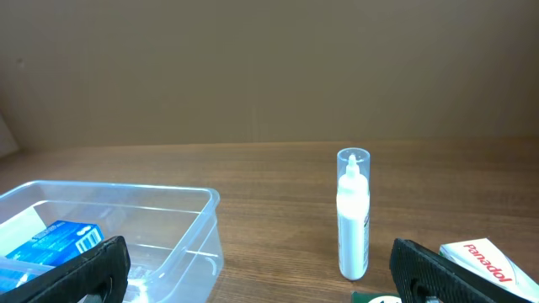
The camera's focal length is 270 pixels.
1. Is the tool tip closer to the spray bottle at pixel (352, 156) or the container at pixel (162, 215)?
The spray bottle
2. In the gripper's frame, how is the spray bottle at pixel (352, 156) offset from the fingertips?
Right: 3.0 inches, down: 1.5 inches, forward: 6.0 inches
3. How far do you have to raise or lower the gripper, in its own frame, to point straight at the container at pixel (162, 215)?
Down: 5.8 inches
